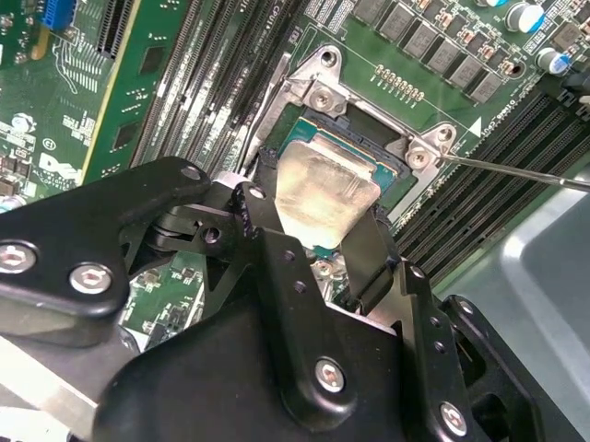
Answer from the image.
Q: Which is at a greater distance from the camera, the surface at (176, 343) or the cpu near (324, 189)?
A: The cpu near (324, 189)
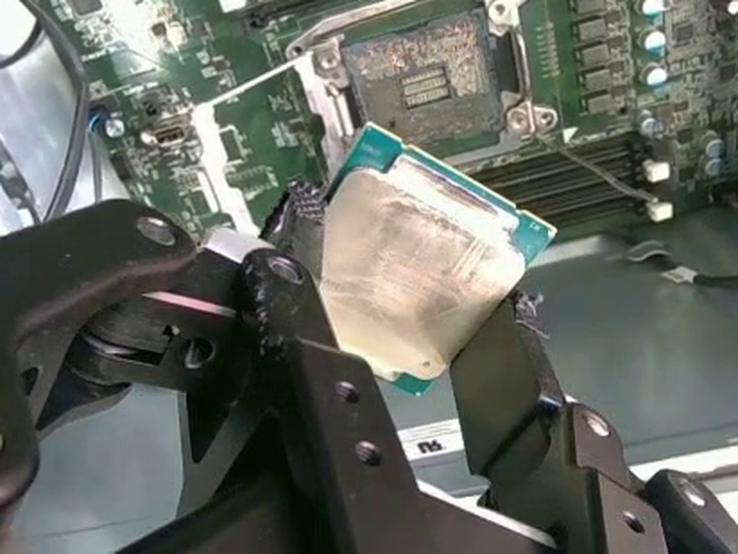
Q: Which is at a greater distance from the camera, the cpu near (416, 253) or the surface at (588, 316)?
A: The surface at (588, 316)
